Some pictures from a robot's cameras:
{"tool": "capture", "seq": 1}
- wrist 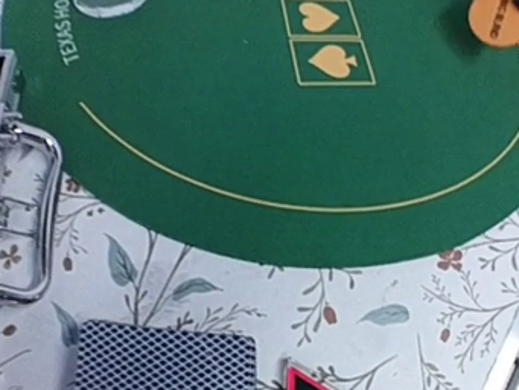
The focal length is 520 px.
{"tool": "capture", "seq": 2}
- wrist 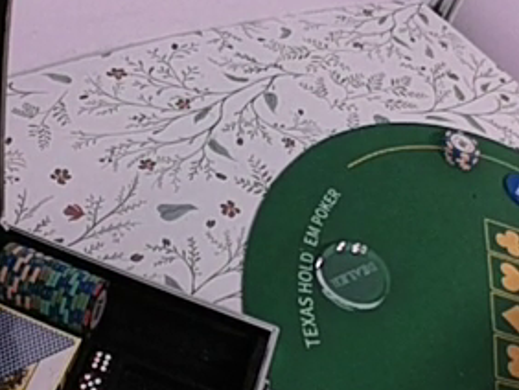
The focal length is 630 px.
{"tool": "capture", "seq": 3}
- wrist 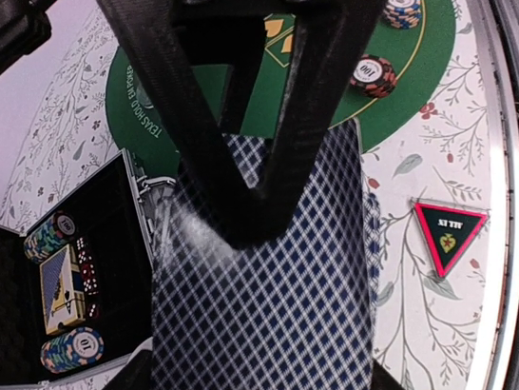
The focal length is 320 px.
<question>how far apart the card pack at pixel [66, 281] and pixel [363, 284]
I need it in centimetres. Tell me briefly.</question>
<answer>About 33.8 cm.</answer>
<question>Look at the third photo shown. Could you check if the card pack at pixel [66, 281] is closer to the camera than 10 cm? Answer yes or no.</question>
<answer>No.</answer>
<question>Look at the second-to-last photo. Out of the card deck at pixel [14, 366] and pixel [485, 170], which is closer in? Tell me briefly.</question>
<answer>The card deck at pixel [14, 366], by the look of it.</answer>
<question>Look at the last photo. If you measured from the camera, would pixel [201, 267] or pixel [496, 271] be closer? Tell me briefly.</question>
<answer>Pixel [201, 267] is in front.</answer>
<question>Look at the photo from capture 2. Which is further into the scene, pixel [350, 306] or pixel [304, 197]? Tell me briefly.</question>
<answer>That would be pixel [304, 197].</answer>
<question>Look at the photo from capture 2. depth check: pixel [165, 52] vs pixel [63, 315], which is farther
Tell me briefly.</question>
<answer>I'd go with pixel [165, 52].</answer>
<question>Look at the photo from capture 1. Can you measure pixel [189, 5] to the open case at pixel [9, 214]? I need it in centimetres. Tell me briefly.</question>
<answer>approx 19.5 cm</answer>
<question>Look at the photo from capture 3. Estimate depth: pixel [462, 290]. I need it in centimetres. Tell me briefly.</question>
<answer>Roughly 20.1 cm.</answer>
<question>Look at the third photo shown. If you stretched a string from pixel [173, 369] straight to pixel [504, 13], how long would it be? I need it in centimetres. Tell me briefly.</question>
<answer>The distance is about 43.2 cm.</answer>
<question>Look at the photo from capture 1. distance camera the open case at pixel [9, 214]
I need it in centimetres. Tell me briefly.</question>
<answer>I'd say 28.2 cm.</answer>
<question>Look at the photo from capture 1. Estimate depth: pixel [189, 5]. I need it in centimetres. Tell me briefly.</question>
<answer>I'd estimate 36.8 cm.</answer>
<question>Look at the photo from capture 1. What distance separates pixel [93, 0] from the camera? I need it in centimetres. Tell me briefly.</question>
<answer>Looks like 35.3 cm.</answer>
